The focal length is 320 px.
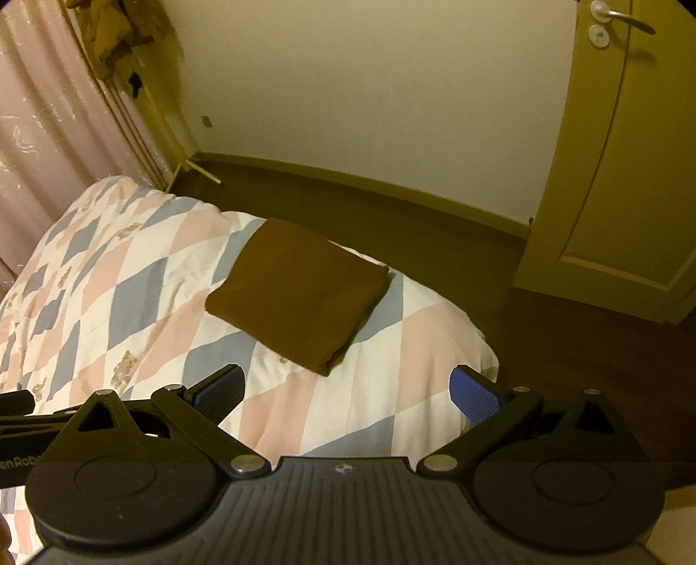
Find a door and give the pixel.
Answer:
(618, 183)

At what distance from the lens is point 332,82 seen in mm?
1113

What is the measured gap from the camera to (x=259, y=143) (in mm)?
1617

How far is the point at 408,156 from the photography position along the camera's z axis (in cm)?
126.7

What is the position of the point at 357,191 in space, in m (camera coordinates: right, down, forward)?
(0.041, -0.518, 1.554)

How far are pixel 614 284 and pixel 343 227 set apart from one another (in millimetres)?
1150

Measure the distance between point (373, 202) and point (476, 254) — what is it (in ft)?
1.810

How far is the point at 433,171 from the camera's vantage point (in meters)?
1.270

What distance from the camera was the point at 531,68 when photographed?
27.60 inches

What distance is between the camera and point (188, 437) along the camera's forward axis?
6.3cm

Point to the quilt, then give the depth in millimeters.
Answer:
[131,287], 543 millimeters

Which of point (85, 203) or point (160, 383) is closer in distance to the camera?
point (160, 383)

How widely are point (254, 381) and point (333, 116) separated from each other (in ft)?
4.021

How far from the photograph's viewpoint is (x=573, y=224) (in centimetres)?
78.6

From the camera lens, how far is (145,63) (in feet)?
3.859

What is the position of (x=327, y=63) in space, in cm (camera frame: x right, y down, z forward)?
(-8.8, -91.9, 103.7)

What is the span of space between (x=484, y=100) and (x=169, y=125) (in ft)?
5.775

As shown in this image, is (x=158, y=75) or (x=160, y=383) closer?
(x=160, y=383)

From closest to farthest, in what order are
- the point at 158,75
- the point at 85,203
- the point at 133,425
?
the point at 133,425 < the point at 85,203 < the point at 158,75
